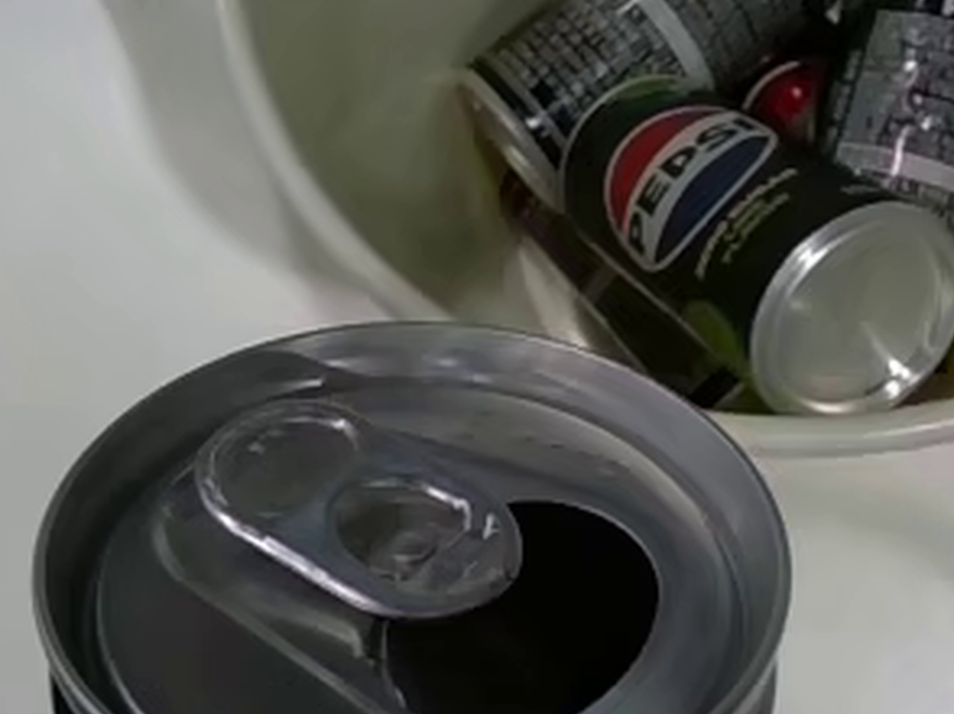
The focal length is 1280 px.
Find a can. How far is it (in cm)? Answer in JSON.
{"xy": [803, 283], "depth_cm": 25.0}
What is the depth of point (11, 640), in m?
0.461
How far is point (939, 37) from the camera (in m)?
0.308
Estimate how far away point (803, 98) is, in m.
0.338
